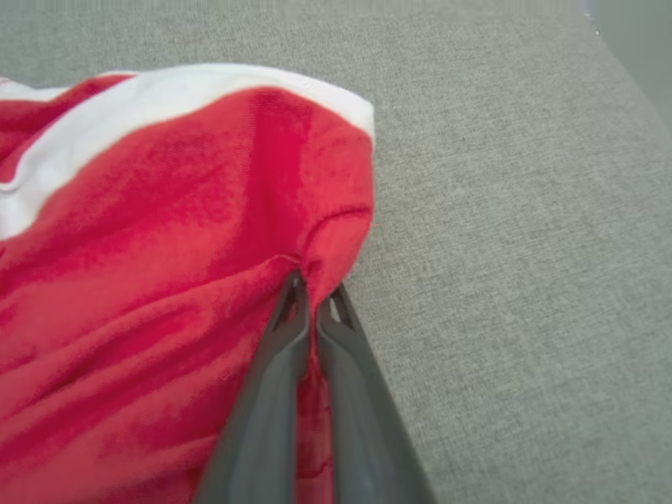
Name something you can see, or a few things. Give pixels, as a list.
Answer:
- garment (131, 265)

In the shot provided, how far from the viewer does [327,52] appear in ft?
0.55

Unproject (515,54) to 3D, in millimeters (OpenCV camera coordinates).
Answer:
(93, -103, 186)

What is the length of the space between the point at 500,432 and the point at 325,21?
19.8cm

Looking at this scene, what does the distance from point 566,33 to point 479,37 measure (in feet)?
0.18

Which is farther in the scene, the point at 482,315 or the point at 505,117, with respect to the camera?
the point at 505,117

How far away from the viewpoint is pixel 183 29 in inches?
6.26

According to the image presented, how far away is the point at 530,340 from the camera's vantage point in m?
0.14

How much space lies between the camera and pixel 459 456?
4.81 inches

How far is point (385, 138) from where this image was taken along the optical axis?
15.3 centimetres

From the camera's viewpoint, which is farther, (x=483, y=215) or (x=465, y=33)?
(x=465, y=33)

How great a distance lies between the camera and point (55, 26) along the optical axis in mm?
150

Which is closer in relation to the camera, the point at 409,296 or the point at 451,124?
the point at 409,296

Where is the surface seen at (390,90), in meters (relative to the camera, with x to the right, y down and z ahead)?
(0.025, -0.075, 0.163)

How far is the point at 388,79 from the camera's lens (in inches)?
6.51

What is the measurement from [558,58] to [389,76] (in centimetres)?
9.7

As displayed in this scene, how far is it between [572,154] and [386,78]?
9.3 cm

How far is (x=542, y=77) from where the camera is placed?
0.18 m
